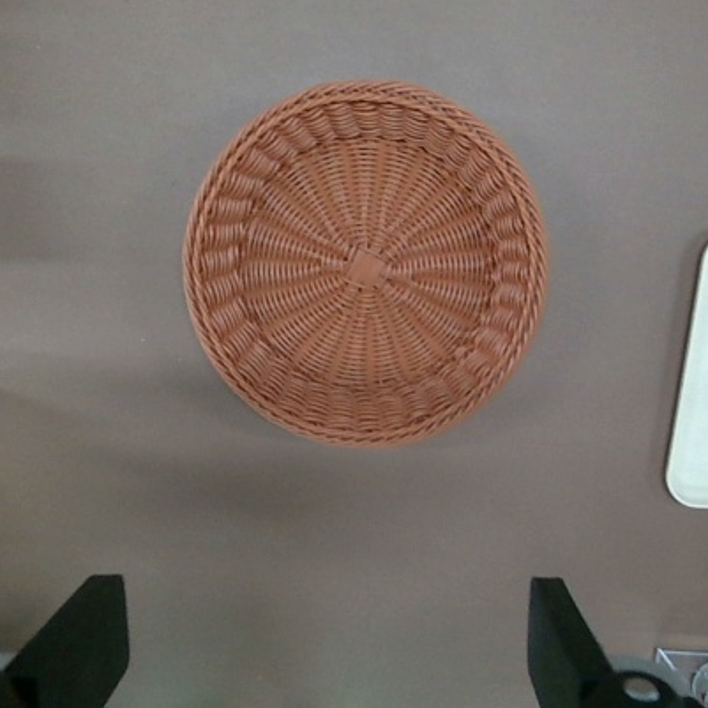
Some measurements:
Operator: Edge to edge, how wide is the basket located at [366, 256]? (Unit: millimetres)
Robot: Roughly 290mm.
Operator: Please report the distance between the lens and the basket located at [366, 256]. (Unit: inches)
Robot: Depth: 23.2in.
